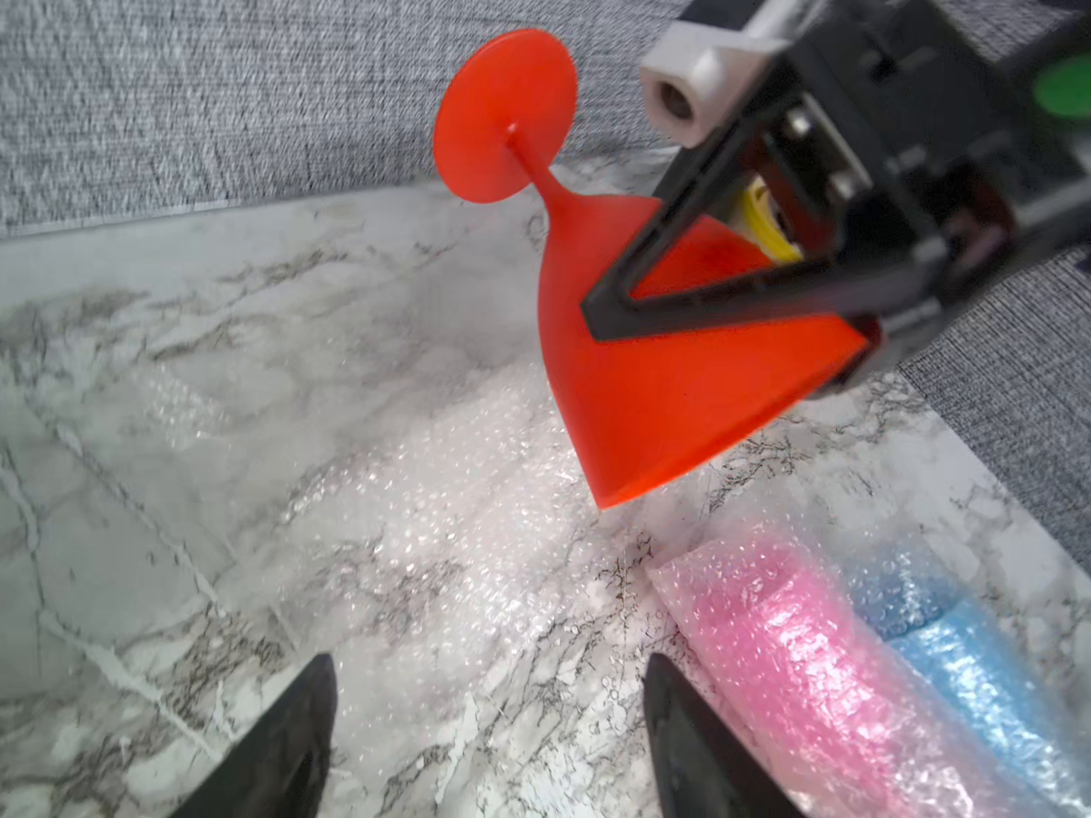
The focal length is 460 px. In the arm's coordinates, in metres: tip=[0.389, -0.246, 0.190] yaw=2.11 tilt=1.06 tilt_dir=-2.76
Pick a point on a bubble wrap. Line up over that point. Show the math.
Bubble wrap: at (849, 722)
Going straight down, the gripper lands at: (393, 707)
Offset right in the picture ≈ 0.216 m
Offset up in the picture ≈ -0.008 m
Picture right, in the arm's axes = (cos(yaw), sin(yaw)) = (cos(2.11), sin(2.11)) = (-0.513, 0.858)
Picture up, in the arm's axes = (-sin(yaw), cos(yaw)) = (-0.858, -0.513)
Move = offset right · picture right + offset up · picture up = 0.216 · (-0.513, 0.858) + (-0.008) · (-0.858, -0.513) = (-0.104, 0.189) m
New position = tip + move = (0.389, -0.246) + (-0.104, 0.189) = (0.285, -0.057) m
Distance to move = √((-0.104)² + 0.189²) = 0.216 m
Lined up before the move (within 0.02 m)? 0.216 ≥ 0.02, so no
